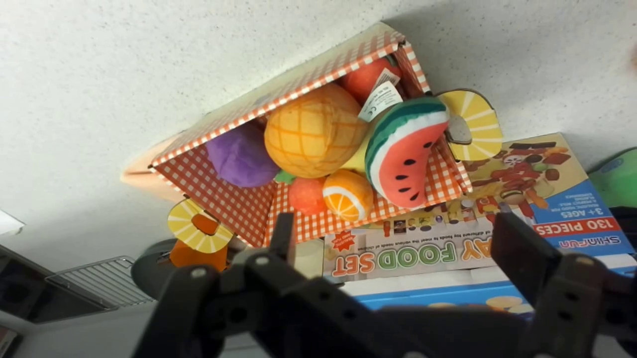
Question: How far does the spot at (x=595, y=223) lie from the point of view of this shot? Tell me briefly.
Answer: I'd say 321 millimeters.

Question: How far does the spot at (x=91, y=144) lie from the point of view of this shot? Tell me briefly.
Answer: I'd say 481 millimeters.

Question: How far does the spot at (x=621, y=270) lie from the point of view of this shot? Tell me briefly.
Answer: I'd say 288 millimeters.

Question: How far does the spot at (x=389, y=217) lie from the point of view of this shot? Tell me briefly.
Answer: I'd say 392 millimeters.

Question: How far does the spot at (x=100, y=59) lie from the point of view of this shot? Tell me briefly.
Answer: I'd say 389 millimeters.

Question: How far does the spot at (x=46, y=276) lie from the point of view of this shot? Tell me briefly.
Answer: I'd say 756 millimeters.

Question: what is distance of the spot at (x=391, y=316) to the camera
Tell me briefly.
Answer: Looks like 94 millimeters.

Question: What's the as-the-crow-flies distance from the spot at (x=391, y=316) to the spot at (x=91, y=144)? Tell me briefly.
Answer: About 508 millimeters apart.

